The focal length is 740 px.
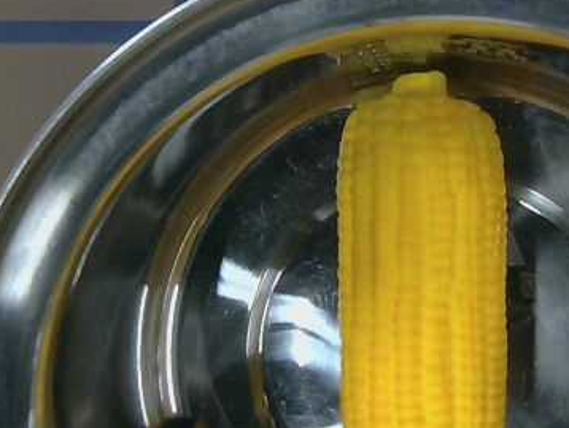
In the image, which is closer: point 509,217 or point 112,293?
point 112,293

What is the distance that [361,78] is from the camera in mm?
205

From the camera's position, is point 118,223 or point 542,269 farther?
point 542,269

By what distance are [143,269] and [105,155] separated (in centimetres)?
5.8

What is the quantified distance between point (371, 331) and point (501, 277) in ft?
0.138

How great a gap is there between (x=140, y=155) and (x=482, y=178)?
9.4 centimetres

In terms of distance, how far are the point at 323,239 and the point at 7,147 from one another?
0.497 ft

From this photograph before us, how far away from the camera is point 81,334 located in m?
0.210

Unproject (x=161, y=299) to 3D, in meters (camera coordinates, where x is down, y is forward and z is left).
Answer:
(0.028, 0.251, 0.040)

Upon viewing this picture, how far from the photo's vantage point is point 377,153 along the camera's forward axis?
0.207 m

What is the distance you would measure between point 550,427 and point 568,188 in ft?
0.282

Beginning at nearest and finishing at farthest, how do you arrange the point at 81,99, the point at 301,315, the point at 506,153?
the point at 81,99 → the point at 506,153 → the point at 301,315

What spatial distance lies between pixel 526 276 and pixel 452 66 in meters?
0.097

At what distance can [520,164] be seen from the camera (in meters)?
0.247

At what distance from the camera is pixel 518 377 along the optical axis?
26.2 centimetres

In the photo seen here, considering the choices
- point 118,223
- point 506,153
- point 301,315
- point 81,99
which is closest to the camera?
point 81,99

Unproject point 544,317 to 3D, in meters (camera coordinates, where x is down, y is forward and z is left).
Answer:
(0.037, 0.259, -0.093)

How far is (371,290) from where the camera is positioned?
0.211m

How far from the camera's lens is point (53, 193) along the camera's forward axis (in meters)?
0.184

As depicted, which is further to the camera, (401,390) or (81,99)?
(401,390)

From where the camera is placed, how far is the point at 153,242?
0.228 meters

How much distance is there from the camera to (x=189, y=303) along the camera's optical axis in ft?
0.864

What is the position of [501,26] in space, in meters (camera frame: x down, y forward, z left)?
(-0.043, 0.163, -0.050)
